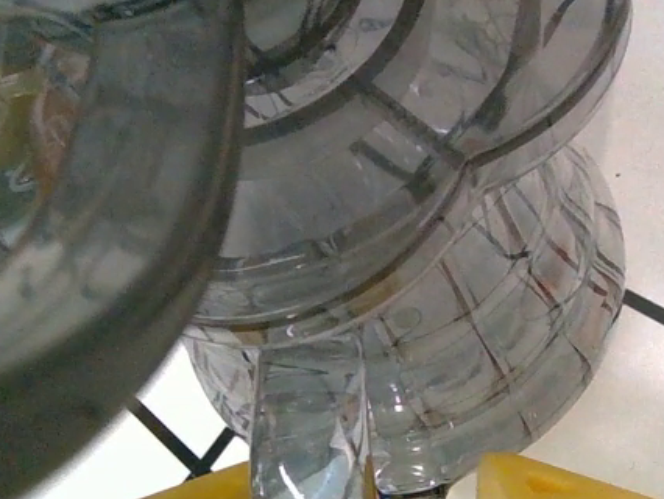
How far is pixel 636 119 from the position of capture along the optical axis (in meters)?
0.17

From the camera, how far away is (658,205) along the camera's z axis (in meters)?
0.16

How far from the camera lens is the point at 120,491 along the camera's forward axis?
6.63 inches

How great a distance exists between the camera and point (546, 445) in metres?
0.14

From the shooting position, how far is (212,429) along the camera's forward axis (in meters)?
0.17

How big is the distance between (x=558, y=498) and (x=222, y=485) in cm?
4.2

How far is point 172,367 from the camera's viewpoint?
180 millimetres

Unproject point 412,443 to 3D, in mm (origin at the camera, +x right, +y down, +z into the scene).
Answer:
(16, 38, 117)

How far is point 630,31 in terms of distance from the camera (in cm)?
18.3

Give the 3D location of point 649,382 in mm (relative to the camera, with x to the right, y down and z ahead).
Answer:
(74, 31, 139)

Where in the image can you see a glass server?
(491, 304)

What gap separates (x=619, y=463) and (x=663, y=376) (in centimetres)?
2.3

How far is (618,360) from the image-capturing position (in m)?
0.14

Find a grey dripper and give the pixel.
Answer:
[102,240]
